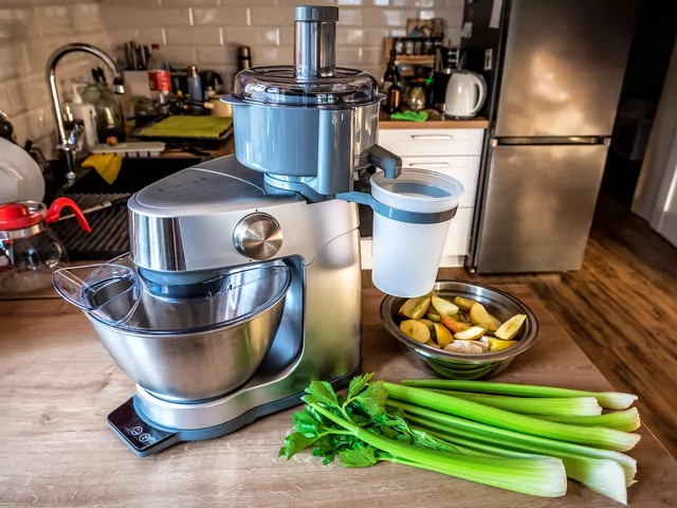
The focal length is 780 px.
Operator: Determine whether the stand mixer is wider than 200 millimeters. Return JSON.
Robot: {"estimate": true}
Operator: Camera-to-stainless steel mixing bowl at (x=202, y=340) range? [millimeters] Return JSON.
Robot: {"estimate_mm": 793}
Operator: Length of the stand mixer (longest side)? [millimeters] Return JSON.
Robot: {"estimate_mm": 475}
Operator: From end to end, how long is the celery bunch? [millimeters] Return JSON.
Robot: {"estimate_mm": 365}
